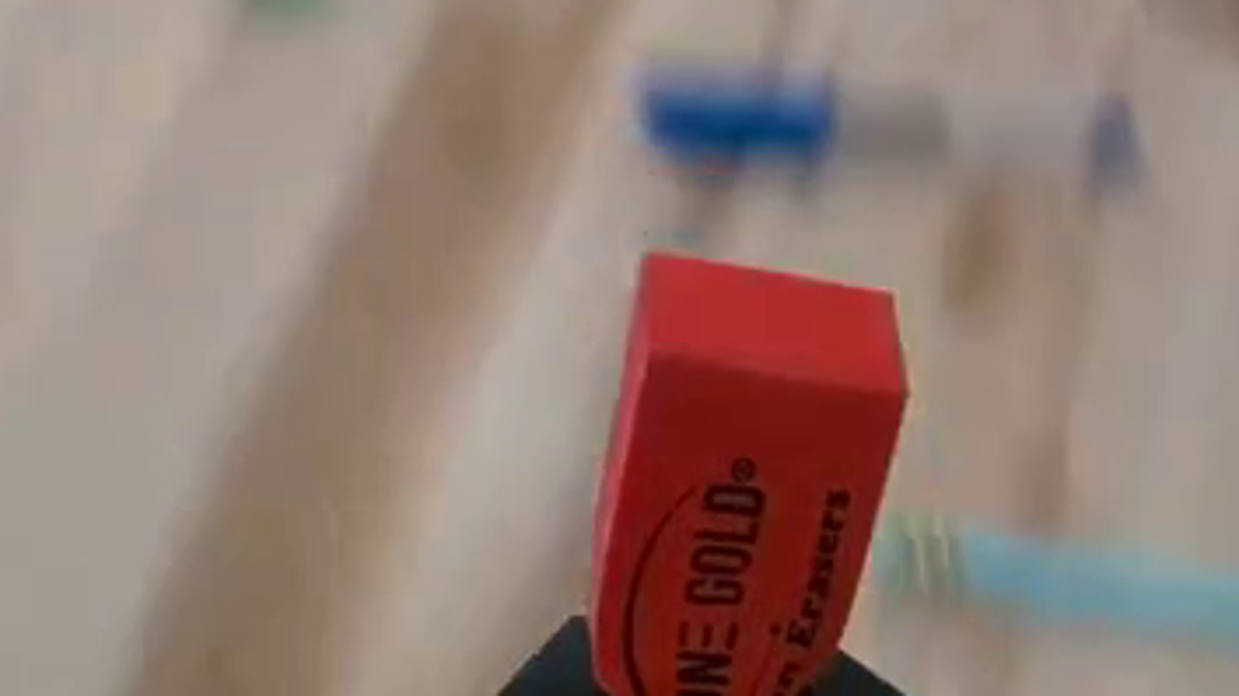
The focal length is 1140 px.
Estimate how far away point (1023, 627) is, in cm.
26.6
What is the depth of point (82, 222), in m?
0.241
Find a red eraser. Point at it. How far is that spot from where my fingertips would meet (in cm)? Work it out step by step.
Where the fingertips would meet: pixel (704, 676), depth ~ 11.0 cm
Red eraser: pixel (740, 589), depth ~ 8.1 cm
Forward = object depth - fingertip depth = 8.1 - 11.0 = -2.9 cm
Right of the fingertips ~ 0.0 cm
Down from the fingertips ~ -1.1 cm
Straight-line distance = sqrt(forward**2 + right**2 + down**2) = sqrt((-2.9)**2 + 0.0**2 + (-1.1)**2) = 3.1 cm
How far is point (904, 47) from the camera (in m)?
0.304
